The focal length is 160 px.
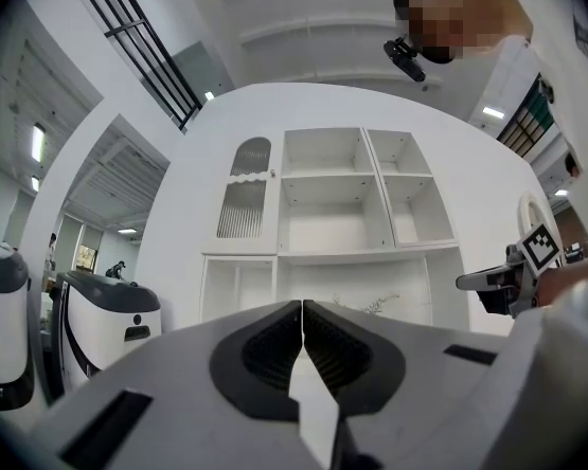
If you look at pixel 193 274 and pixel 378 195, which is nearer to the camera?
pixel 378 195

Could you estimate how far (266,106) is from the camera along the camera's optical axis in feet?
4.307

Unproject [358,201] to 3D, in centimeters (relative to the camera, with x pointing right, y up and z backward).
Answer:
(33.4, 17.1, -77.7)

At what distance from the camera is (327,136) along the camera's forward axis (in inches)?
28.47

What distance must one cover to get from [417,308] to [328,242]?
0.547m

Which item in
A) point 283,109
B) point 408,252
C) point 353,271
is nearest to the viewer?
point 408,252

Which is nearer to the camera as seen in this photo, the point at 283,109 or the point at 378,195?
the point at 378,195

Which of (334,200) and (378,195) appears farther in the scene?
(334,200)

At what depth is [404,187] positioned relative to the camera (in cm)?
63.2

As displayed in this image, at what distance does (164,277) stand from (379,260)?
1334 millimetres

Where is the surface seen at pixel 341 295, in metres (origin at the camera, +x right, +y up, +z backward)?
(0.222, -0.288, -0.711)

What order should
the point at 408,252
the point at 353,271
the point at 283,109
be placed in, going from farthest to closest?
the point at 283,109, the point at 353,271, the point at 408,252

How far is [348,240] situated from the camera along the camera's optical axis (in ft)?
2.446

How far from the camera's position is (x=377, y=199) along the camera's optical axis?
0.576 m

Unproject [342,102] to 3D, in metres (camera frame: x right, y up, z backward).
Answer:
(0.430, 1.176, -1.116)

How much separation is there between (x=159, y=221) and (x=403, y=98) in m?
2.473

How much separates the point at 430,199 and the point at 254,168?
2.626 feet

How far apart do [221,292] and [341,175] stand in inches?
27.11

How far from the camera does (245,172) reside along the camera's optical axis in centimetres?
64.3

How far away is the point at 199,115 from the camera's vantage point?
160.9 cm

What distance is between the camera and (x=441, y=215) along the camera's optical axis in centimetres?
52.0

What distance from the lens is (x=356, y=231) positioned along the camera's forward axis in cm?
75.3

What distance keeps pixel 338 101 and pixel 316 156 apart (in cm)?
83.4
